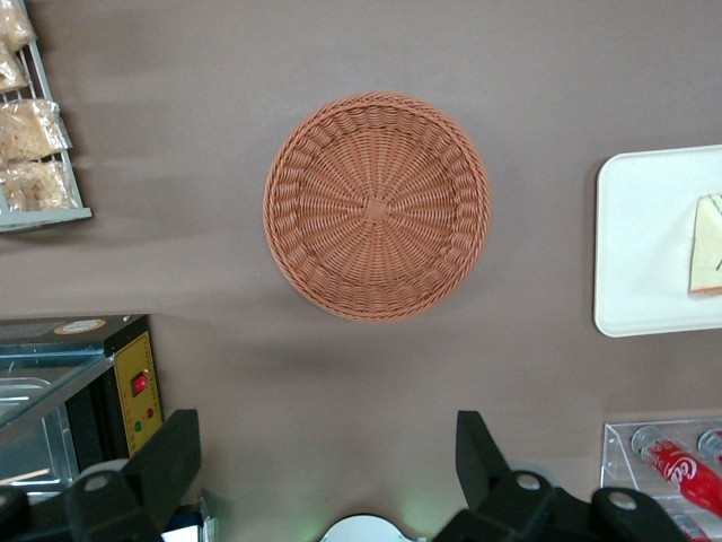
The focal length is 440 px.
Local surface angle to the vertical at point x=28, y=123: 82 deg
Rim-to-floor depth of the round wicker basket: 45 mm
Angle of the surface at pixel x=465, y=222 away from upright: 31 deg
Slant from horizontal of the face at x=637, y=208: 0 deg
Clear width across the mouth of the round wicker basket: 275 mm
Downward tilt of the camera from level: 79 deg
